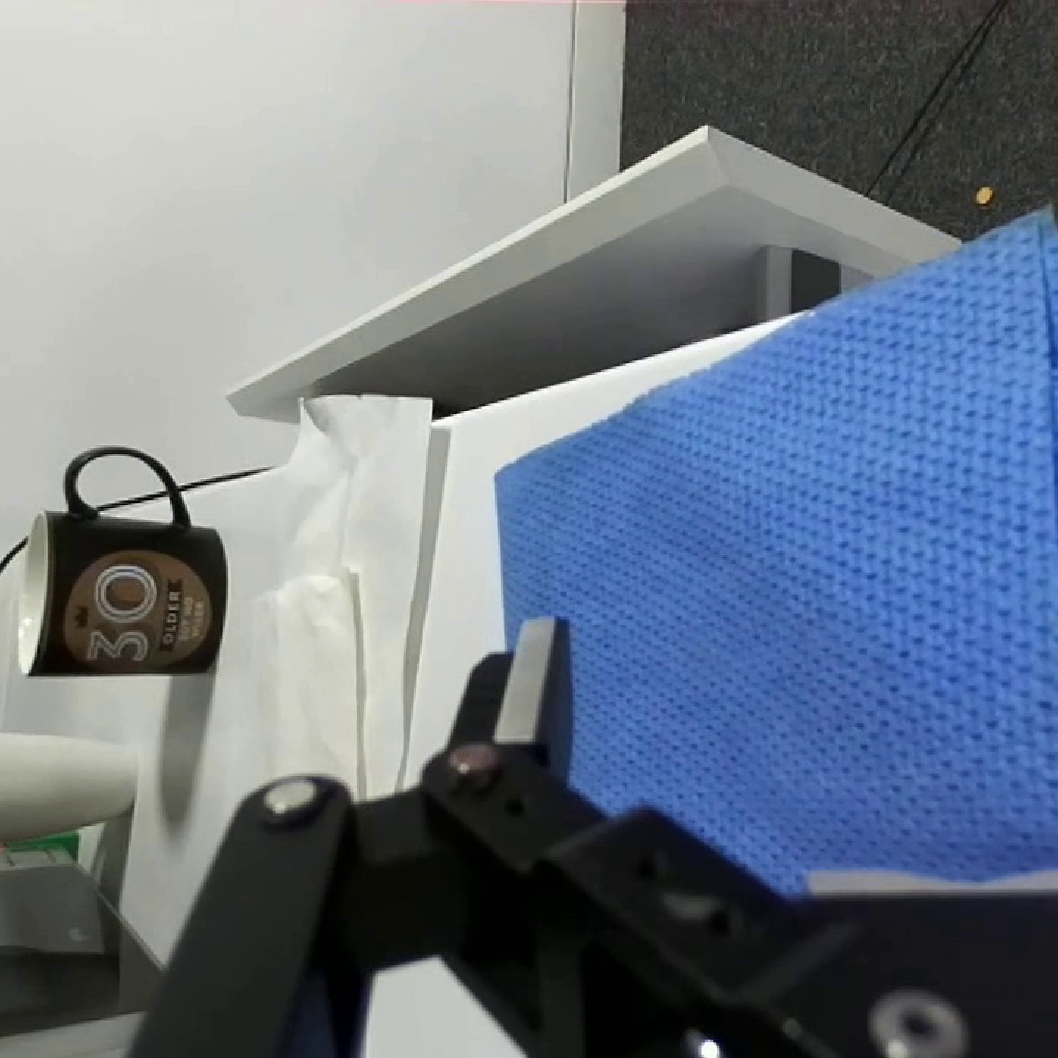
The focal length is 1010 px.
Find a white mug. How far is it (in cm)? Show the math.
Pixel: (40, 783)
Opposite edges: (41, 735), (41, 835)
Size in pixels = 835 - 735 = 100 px
Physical size ≈ 6.4 cm
Depth = focal length · physical size / size in pixels = 1010 · 6.4 / 100 = 64.6 cm
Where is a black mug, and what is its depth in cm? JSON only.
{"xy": [124, 575], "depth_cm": 53.0}
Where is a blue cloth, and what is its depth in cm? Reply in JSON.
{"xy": [842, 545], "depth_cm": 20.0}
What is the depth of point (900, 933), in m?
0.08
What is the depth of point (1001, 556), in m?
0.17
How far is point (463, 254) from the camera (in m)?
1.70
